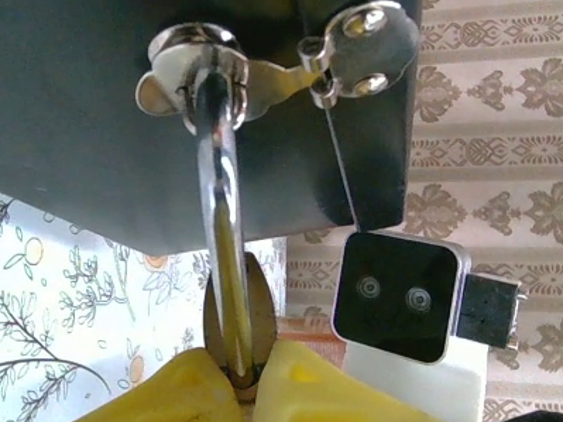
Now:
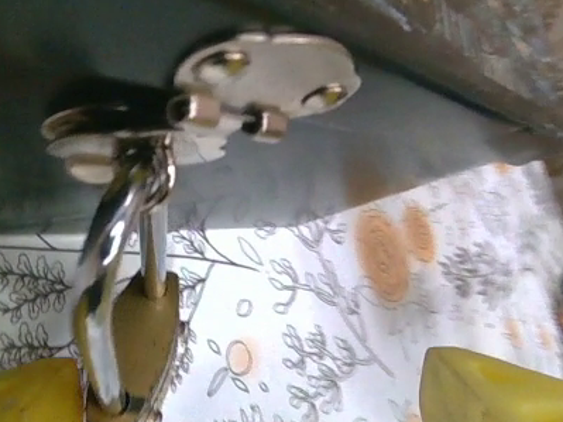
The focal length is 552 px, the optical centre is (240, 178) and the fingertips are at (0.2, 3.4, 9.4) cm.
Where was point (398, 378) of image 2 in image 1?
[137, 323]
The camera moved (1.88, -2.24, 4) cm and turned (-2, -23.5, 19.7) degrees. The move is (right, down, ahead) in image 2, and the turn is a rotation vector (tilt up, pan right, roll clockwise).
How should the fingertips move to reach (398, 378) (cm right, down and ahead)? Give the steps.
Same point in image 1: (137, 323)
Lens distortion: small
Corrected for the turn = (137, 323) rotated by (2, 23.5, -19.7) degrees = (416, 293)
Disparity in y = 293 - 378 = -85 px
Pixels from centre = 293 - 178 = 115 px
Depth = (focal length * move down - pixels from centre * move ahead) / disparity = (552 * (-2.24) - 115 * 4) / (-85) = (-1236.48 - 460) / (-85) = -1696.48 / (-85) = 20.0 cm
Right of the camera = (x - centre x) * depth / focal length = (398 - 240) * 20.0 / 552 = 5.7 cm
Down from the camera = (y - centre y) * depth / focal length = (378 - 178) * 20.0 / 552 = 7.2 cm
Offset = (right, down, depth) - fingertips = (5.7, 7.2, 20.0) - (0.2, 3.4, 9.4) = (5.5, 3.8, 10.6) cm
Between the fingers? no
